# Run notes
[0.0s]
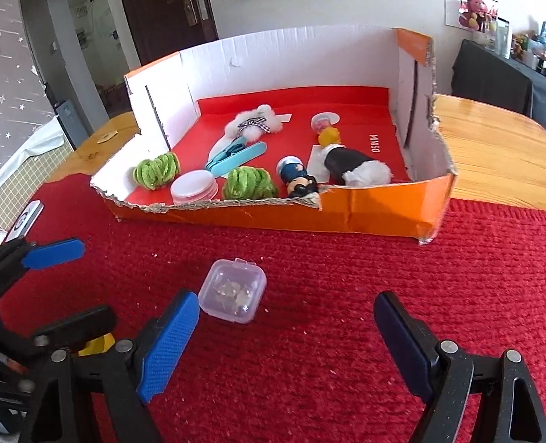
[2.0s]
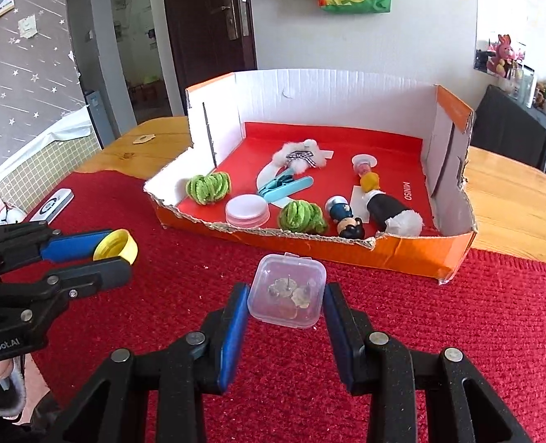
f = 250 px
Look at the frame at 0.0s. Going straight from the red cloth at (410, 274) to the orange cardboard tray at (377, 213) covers 2 inches.
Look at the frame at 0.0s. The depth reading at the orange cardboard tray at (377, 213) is 5 inches.
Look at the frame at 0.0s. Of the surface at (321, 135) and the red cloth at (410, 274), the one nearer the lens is the red cloth at (410, 274).
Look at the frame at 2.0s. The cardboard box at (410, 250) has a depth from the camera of 6 inches.
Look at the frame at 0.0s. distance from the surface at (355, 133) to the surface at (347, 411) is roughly 9 inches
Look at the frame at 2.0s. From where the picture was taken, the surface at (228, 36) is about 38 inches away.
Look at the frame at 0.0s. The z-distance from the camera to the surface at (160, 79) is 10 inches.
